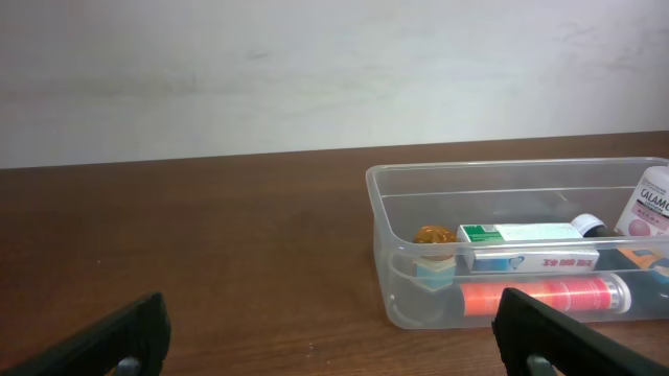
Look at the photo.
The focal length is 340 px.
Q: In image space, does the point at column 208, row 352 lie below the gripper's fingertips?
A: Yes.
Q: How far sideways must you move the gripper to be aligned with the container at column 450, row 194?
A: Something like 0.121 m right.
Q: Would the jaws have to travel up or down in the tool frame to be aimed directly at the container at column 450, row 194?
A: Go down.
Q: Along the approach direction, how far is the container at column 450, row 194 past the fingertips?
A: 0.249 m along the approach axis.
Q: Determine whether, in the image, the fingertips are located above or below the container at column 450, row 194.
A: In the image, the fingertips are below the container at column 450, row 194.
